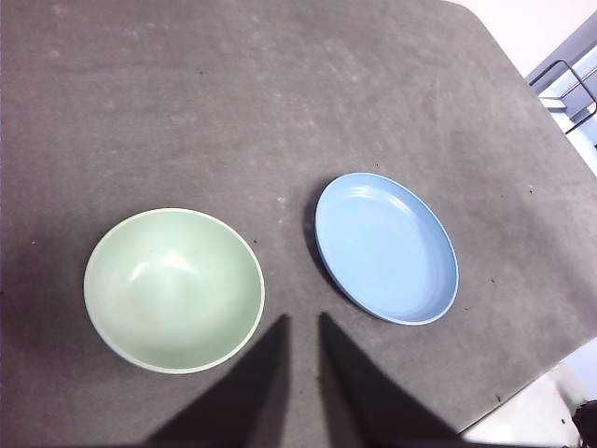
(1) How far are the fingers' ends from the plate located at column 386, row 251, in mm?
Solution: 408 millimeters.
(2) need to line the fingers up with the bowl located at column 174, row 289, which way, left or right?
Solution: Left, that's it.
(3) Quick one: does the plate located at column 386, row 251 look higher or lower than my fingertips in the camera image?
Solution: In the camera image, the plate located at column 386, row 251 appears higher than the fingertips.
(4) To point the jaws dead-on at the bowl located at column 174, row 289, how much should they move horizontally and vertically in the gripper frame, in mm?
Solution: The alignment correction needed for the bowl located at column 174, row 289 in the tool frame is 116 millimeters to the left and 113 millimeters down.
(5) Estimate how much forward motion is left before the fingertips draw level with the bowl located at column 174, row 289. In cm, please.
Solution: About 22.4 centimeters.
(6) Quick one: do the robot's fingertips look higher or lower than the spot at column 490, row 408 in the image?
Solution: In the image, the robot's fingertips appear higher than the spot at column 490, row 408.
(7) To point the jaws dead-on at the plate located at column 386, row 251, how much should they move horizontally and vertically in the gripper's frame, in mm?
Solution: It's 98 millimeters to the right and 142 millimeters down.
